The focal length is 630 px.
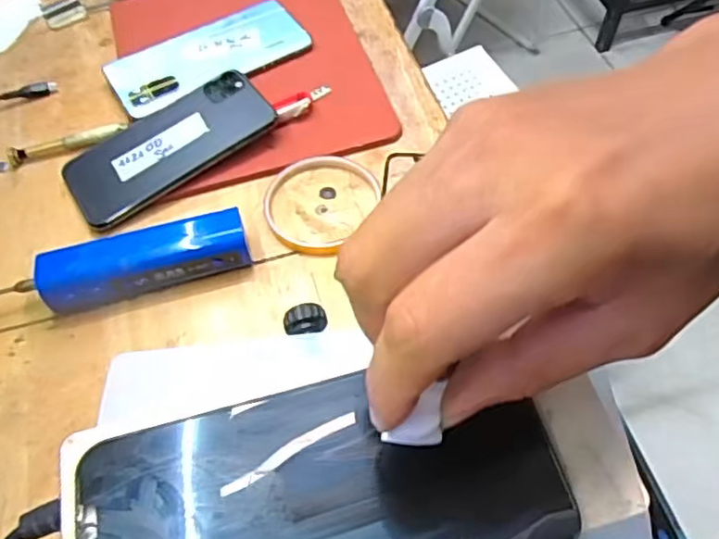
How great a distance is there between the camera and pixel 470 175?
15.5 cm

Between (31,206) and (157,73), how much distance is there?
5.59 inches

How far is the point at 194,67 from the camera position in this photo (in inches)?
19.98

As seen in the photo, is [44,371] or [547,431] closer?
[547,431]

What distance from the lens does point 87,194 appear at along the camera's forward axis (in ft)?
1.47

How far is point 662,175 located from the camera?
0.474 ft

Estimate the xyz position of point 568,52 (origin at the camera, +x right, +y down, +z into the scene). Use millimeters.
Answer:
(520, -541, 1567)

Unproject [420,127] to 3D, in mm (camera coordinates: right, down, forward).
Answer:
(47, -111, 490)

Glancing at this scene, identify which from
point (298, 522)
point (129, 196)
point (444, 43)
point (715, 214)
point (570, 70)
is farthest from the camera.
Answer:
point (570, 70)

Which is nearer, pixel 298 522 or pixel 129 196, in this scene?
pixel 298 522

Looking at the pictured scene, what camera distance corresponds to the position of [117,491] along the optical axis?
210 millimetres

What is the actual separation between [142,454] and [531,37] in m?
1.59

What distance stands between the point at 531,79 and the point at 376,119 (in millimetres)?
1143

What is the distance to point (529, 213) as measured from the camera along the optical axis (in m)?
0.14

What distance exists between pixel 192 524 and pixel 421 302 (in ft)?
0.37

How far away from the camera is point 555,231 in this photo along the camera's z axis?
0.452 feet

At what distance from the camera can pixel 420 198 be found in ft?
0.53

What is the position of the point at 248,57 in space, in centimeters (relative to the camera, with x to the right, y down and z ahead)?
(-9.1, -17.4, 51.6)

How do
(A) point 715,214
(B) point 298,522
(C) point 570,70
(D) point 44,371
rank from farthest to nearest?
(C) point 570,70
(D) point 44,371
(B) point 298,522
(A) point 715,214

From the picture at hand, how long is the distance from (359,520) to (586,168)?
5.18 inches

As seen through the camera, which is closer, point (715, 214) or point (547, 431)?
point (715, 214)

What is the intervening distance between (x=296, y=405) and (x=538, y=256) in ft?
0.39

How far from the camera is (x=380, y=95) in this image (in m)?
0.51
